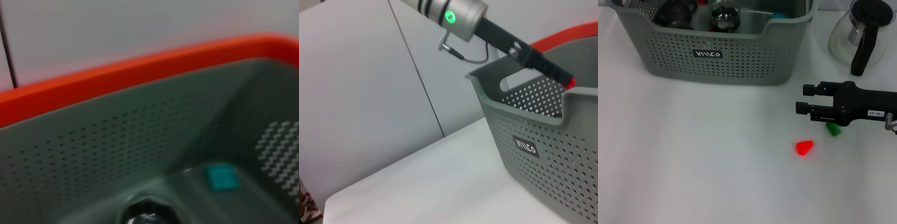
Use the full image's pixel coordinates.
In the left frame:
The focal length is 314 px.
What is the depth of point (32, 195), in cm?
28.6
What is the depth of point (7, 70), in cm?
19.9
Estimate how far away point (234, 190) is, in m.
0.389
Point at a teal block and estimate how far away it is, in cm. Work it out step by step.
Location: (222, 177)
Endpoints: (206, 178), (236, 176)
Size in pixels = √((236 − 206)² + (178 − 176)²) = 30 px
Physical size ≈ 3.9 cm
Depth = focal length × physical size / size in pixels = 314 × 3.9 / 30 = 40.8 cm
